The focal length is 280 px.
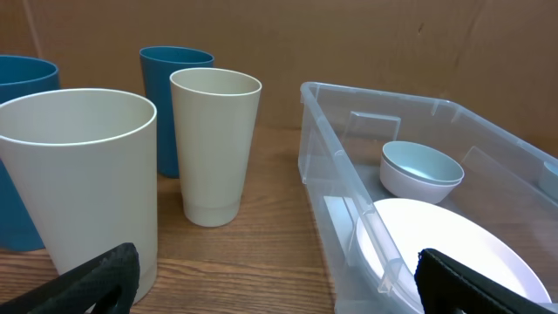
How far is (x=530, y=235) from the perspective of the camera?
344mm

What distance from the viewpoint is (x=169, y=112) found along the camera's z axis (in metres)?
0.34

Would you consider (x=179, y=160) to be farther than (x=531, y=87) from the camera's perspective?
No

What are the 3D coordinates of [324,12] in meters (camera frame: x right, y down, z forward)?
(0.081, -0.264, 0.512)

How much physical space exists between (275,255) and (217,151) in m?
0.13

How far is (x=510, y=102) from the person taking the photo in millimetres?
617

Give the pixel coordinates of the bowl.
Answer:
(421, 170)

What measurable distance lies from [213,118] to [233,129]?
2.2 cm

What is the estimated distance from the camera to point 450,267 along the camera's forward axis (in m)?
0.08

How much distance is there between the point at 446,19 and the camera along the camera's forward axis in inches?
20.66

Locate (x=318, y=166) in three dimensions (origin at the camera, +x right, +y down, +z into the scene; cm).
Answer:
(4.7, 1.0, 34.8)

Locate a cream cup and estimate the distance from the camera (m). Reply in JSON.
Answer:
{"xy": [87, 174], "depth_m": 0.154}

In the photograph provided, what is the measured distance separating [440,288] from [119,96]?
23.0 centimetres

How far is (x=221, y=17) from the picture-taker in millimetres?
510

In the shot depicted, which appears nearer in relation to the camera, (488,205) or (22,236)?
(22,236)

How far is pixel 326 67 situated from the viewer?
56.4 cm

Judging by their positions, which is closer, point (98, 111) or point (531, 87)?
point (98, 111)

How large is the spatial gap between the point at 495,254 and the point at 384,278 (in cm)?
25.3

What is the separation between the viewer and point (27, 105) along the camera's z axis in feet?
0.60
